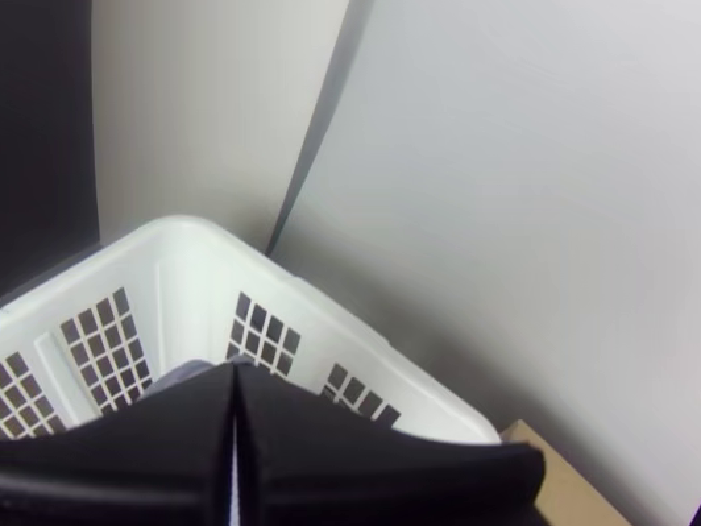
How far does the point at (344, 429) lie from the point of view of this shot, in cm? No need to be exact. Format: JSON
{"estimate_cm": 6}
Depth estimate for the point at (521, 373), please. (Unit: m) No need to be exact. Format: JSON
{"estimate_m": 0.56}
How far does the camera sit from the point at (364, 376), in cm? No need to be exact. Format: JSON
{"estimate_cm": 41}
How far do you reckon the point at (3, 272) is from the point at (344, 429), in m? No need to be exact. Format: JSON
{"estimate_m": 1.15}
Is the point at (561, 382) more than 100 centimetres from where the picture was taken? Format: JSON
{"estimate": false}
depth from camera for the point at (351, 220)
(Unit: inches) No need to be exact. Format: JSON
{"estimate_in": 24}
